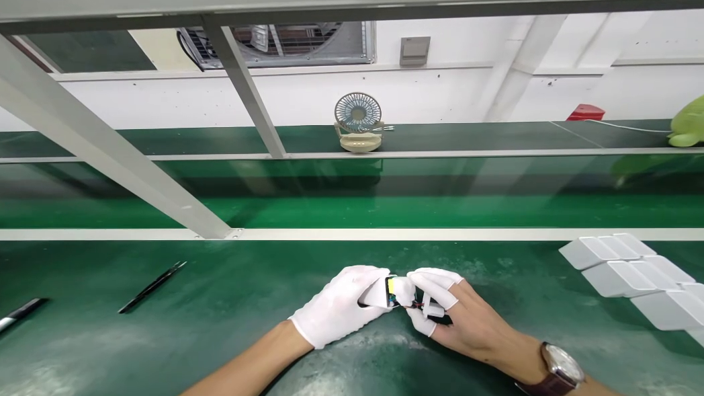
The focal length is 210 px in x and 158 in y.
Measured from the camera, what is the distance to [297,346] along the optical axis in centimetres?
23.0

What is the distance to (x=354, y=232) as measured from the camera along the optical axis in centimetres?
40.4

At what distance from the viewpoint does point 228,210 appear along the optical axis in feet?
1.871

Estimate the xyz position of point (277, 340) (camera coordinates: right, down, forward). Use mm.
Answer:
(-90, 227, 237)

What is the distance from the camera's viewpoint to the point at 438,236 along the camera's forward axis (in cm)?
37.7

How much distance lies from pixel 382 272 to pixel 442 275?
8.5cm

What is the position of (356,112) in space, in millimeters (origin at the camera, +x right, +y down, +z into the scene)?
(19, -355, 716)

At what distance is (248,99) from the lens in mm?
633

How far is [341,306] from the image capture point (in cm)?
24.5

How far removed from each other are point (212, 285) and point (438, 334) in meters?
0.385

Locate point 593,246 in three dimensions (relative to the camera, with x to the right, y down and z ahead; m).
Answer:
(0.420, 0.109, 0.321)

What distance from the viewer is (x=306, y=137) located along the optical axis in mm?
1099

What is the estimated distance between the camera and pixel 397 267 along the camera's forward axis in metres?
0.364

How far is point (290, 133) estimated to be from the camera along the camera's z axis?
1085 millimetres

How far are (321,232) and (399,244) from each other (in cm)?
16.3
